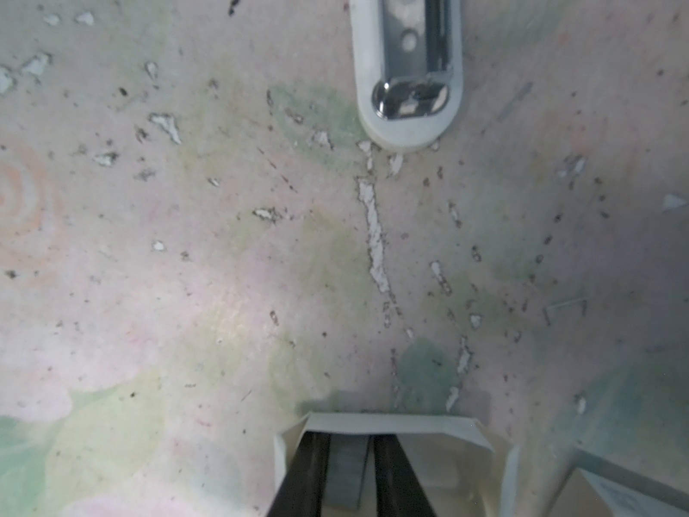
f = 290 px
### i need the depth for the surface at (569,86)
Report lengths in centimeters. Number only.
8.3

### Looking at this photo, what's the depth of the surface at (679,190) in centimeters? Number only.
8.4

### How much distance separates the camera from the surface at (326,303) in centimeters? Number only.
9.0

